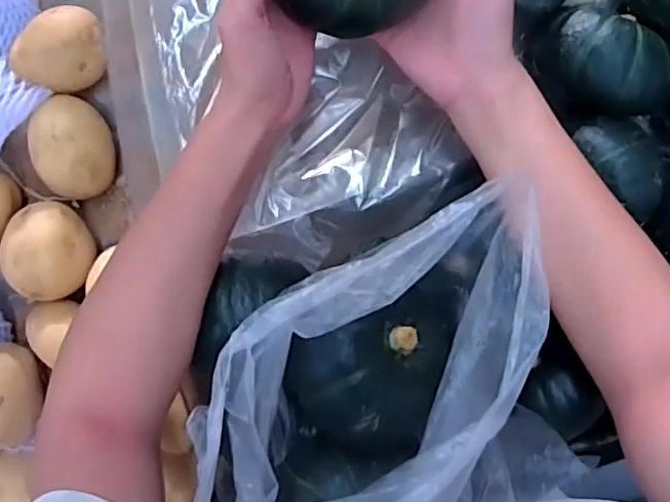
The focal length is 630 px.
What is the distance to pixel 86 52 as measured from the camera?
1.329 feet

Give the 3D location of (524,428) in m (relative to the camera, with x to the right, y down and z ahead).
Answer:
(0.121, 0.117, 0.388)

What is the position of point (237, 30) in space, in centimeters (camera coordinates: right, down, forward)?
(-5.1, -11.2, 30.6)

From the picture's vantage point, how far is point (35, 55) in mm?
396

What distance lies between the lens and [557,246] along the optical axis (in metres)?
0.338

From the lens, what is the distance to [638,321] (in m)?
0.320

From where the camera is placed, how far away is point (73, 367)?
0.331 m

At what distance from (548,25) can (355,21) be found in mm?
136

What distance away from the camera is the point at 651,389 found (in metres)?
0.313

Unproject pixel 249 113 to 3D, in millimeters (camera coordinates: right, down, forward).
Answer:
(-47, -74, 338)

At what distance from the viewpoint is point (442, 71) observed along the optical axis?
14.14 inches

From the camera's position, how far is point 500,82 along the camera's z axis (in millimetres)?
340

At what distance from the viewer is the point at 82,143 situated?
0.416 metres
